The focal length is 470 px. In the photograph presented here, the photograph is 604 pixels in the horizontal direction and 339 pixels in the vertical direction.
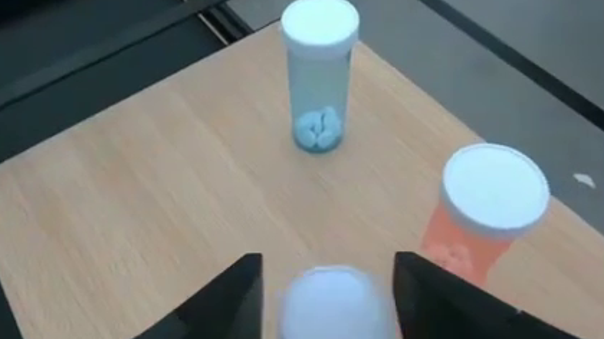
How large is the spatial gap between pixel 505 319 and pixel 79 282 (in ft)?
0.506

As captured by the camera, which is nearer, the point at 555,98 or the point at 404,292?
the point at 404,292

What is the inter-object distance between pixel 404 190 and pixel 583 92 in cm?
167.5

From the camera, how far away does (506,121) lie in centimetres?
152.1

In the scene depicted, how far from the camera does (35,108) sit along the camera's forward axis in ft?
1.378

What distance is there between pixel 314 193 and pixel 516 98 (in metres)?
1.573

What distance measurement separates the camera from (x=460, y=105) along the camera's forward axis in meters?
1.566

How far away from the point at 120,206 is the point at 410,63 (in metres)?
1.607

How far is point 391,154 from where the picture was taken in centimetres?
20.2

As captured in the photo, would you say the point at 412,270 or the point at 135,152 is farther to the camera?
the point at 135,152

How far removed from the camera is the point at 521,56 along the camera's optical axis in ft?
5.544

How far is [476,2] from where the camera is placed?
6.137 feet

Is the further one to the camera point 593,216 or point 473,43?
point 473,43

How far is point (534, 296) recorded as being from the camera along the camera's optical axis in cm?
16.5

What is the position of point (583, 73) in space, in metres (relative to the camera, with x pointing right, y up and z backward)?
(0.960, 0.326, -1.638)

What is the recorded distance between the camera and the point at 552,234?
0.178 meters

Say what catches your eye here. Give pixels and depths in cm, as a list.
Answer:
- pink bottle (327, 332): 10.0 cm
- blue bottle (321, 73): 16.6 cm
- orange bottle (485, 223): 11.7 cm

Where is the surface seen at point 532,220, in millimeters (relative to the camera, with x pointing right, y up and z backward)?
(57, -13, -116)
